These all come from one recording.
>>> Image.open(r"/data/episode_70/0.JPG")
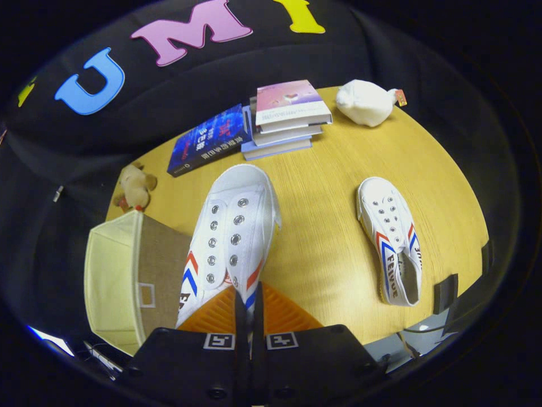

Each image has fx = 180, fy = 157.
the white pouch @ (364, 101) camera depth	32.6 cm.
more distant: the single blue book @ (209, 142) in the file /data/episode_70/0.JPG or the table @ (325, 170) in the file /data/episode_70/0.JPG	The single blue book.
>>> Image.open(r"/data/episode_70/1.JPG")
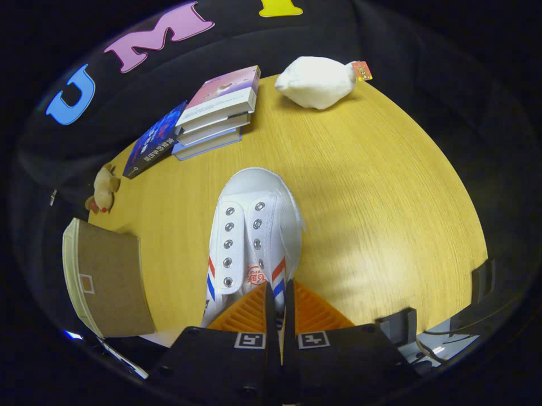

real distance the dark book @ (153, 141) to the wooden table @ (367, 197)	50.0 cm.
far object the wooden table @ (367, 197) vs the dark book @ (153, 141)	The dark book.
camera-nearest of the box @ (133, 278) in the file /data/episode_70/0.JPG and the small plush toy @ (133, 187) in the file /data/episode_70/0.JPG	The box.
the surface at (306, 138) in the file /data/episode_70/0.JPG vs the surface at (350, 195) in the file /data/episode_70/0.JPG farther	The surface at (306, 138) in the file /data/episode_70/0.JPG.
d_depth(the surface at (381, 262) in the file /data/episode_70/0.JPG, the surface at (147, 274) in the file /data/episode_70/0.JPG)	4.3 cm.
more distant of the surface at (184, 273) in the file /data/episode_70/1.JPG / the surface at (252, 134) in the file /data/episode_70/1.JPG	The surface at (252, 134) in the file /data/episode_70/1.JPG.
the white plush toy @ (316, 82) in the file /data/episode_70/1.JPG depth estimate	25.9 cm.
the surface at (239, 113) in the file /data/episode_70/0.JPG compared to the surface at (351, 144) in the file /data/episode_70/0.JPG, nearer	The surface at (351, 144) in the file /data/episode_70/0.JPG.
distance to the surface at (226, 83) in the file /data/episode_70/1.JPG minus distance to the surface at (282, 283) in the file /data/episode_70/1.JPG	22.3 cm.
